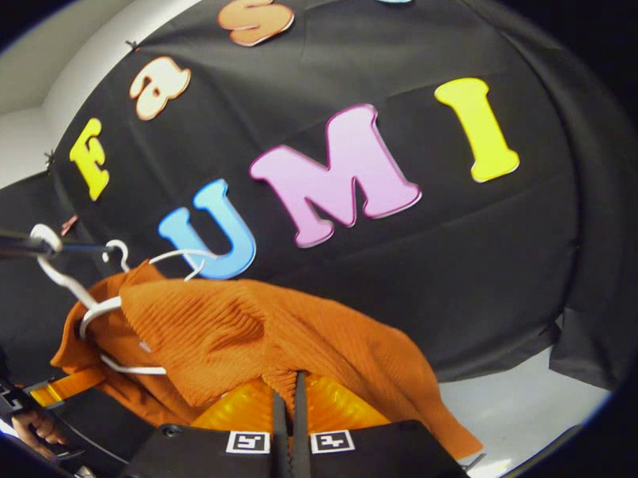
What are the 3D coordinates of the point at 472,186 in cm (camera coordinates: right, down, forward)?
(39.2, -15.2, 54.4)

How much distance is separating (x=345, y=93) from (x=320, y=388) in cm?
62.5

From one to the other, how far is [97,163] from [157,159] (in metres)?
0.343

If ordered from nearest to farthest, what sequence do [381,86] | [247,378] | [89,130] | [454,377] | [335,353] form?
1. [247,378]
2. [335,353]
3. [381,86]
4. [89,130]
5. [454,377]

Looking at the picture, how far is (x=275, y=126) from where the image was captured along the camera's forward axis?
56.3cm

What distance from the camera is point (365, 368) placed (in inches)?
5.10

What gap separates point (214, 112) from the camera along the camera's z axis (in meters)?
0.561

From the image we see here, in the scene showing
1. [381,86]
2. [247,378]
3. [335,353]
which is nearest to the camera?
[247,378]

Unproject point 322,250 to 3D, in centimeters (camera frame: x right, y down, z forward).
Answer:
(1.1, 3.6, 68.3)

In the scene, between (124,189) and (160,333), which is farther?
(124,189)

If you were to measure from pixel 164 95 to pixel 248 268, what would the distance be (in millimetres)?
686

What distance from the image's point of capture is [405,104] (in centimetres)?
49.4

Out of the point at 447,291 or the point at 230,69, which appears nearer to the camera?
the point at 230,69

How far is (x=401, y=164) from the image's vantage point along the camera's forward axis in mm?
557

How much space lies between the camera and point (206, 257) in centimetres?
75.4

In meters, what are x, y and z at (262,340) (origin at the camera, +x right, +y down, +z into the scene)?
(-0.029, 0.062, 0.123)

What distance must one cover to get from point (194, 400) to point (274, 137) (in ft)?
2.016

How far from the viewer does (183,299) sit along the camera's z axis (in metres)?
0.122

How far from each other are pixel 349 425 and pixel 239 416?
44mm

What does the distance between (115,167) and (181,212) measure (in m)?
0.361

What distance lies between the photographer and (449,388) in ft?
3.051

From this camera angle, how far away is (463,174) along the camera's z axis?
0.536m

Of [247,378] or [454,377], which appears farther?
[454,377]
